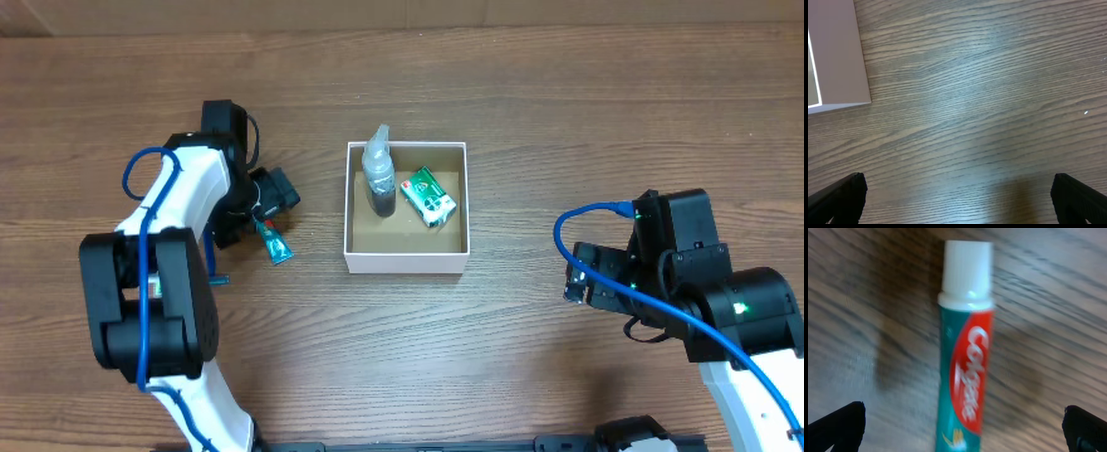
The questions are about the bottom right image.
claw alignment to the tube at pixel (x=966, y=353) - 0.1 centimetres right and 3.2 centimetres up
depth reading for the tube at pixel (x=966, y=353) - 8.1 centimetres
